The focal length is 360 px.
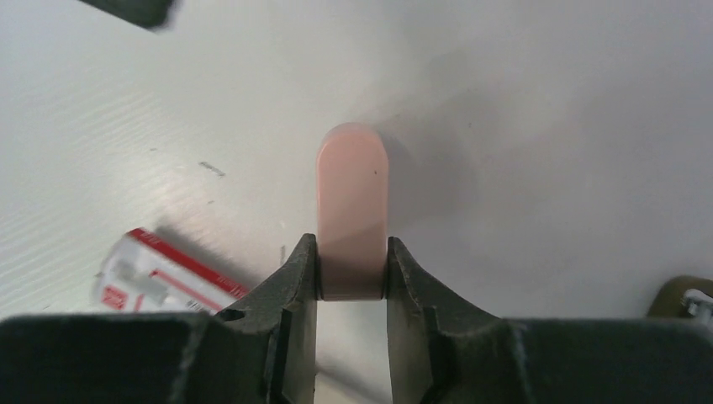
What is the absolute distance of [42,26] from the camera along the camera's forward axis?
0.172 m

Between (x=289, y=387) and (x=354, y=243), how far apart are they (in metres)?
0.053

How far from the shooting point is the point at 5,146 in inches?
6.78

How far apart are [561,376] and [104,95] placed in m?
0.208

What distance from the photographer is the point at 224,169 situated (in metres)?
0.168

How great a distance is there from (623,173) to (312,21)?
0.518 feet

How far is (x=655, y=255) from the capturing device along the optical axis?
161mm

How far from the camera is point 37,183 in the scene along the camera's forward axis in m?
0.172

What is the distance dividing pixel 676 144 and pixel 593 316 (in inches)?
3.37

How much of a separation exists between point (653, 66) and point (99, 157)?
0.852 feet

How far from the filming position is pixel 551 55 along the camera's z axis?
0.163m

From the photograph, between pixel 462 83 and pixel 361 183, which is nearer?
pixel 361 183

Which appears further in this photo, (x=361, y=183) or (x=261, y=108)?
(x=261, y=108)

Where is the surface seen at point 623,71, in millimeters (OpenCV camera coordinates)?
(119, -59, 162)

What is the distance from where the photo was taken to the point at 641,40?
161 mm

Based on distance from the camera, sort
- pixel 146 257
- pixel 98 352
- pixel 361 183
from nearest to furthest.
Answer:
pixel 98 352 → pixel 361 183 → pixel 146 257

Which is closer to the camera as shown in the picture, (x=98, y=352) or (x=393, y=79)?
(x=98, y=352)

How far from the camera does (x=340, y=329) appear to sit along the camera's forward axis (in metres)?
0.166

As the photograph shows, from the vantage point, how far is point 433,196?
0.165 meters

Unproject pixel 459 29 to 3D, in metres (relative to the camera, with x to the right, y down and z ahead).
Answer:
(0.046, -0.079, 0.165)

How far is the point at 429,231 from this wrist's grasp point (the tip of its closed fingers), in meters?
0.037

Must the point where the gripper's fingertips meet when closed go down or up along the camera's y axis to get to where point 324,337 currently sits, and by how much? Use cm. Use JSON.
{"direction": "down", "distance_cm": 4.5}

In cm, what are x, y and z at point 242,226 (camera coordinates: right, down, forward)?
(-5.5, 1.1, 16.8)

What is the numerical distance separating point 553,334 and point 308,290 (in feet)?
0.214

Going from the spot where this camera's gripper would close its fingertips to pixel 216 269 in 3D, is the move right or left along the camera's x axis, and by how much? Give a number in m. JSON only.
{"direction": "left", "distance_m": 0.065}

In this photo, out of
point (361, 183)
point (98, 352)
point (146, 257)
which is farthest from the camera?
point (146, 257)

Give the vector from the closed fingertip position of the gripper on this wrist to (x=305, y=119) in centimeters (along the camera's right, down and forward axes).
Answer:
(-2.3, -5.6, 1.8)
